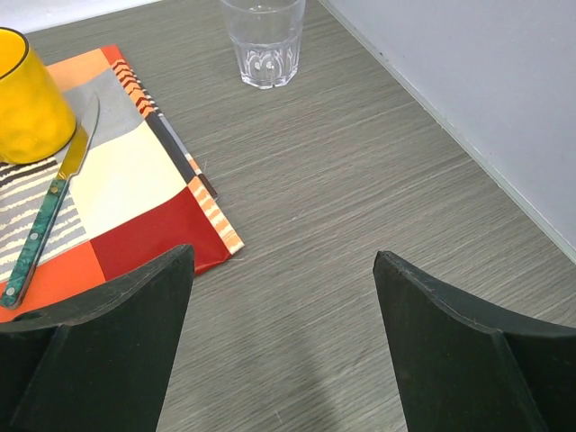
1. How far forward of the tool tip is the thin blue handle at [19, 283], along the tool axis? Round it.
about 4cm
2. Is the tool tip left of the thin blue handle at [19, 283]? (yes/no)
no
